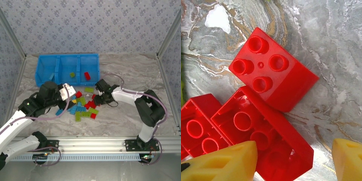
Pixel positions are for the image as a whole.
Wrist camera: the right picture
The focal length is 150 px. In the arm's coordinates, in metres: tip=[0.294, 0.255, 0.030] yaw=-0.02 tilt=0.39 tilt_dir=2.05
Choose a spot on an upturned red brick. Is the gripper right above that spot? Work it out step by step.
Upturned red brick: pixel (266, 137)
Going straight down, the gripper lands at: (294, 146)
Offset right in the picture ~ -0.017 m
Offset up in the picture ~ 0.007 m
Picture right, in the arm's axes = (cos(yaw), sin(yaw)) = (cos(-0.02), sin(-0.02)) = (1.000, -0.020)
Picture up, in the arm's axes = (-sin(yaw), cos(yaw)) = (0.020, 1.000)
Move = offset right * picture right + offset up * picture up = -0.017 * (1.000, -0.020) + 0.007 * (0.020, 1.000) = (-0.017, 0.007) m
Target = tip + move = (0.294, 0.255) + (-0.017, 0.007) = (0.277, 0.262) m
Length of the move = sqrt((-0.017)**2 + 0.007**2) = 0.018 m
Lined up (within 0.02 m)? 0.018 < 0.02, so yes
